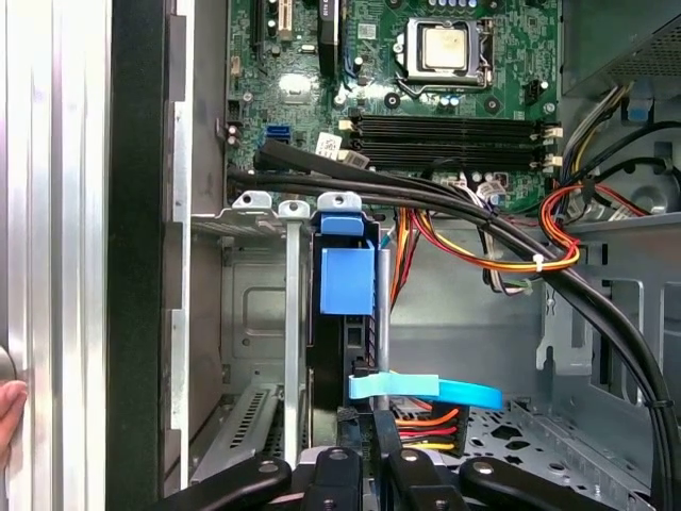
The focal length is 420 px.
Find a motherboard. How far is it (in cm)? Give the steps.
Position in the image: (438, 89)
Endpoints: (227, 102), (557, 105)
Apparent span = sqrt((557 - 227)^2 + (105 - 102)^2) = 330 px
True span ≈ 24.3 cm
Depth = focal length * true span / apparent span = 420 * 24.3 / 330 = 30.9 cm
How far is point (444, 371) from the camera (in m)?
0.327
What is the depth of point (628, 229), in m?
0.242
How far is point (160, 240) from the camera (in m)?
0.147
